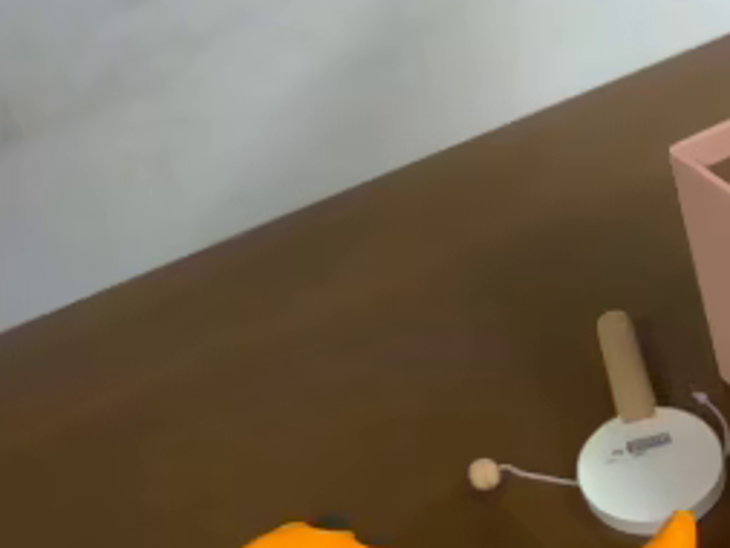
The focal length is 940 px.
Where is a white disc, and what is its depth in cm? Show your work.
Location: (653, 460)
Edges: (583, 494), (722, 445)
Span in pixels = sqrt((722 - 583)**2 + (494 - 445)**2) = 147 px
Actual span ~ 5.0 cm
Depth = focal length * actual span / span in pixels = 940 * 5.0 / 147 = 32.0 cm
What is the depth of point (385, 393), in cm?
42.9
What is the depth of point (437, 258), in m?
0.517
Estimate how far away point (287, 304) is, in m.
0.530
